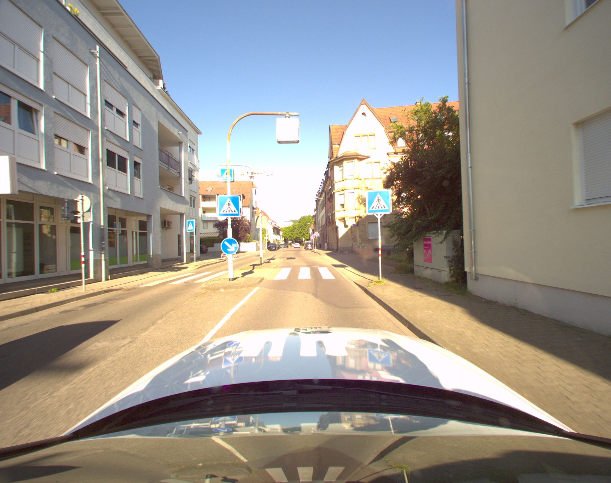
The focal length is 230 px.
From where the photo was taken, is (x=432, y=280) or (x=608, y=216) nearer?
(x=608, y=216)

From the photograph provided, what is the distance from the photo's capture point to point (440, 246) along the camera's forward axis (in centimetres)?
714

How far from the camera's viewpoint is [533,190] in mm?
4131

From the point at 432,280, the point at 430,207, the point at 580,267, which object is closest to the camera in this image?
the point at 580,267

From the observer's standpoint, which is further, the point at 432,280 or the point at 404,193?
the point at 404,193

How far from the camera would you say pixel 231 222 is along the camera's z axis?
142 feet

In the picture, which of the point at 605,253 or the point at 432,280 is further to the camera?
the point at 432,280

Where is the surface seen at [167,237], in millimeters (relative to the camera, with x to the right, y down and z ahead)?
(-11482, -194, 18512)

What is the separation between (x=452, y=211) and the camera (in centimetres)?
740

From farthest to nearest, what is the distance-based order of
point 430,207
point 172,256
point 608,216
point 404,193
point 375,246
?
point 375,246, point 172,256, point 404,193, point 430,207, point 608,216

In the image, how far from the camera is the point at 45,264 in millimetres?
9889

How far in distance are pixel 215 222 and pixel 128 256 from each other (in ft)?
115

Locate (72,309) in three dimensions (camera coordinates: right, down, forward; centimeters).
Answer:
(-657, 190, 632)

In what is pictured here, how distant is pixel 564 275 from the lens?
3.69m

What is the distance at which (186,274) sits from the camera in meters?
13.2

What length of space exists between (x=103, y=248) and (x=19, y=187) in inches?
169

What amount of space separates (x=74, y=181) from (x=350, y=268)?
41.3ft

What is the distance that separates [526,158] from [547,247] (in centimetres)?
165

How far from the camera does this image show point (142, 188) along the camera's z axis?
13.1 metres

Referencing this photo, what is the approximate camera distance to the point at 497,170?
15.9 feet

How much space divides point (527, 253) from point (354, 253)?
19.1 metres

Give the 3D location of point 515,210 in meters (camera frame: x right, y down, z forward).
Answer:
(4.05, -0.58, 4.49)

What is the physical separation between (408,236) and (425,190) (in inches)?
78.6
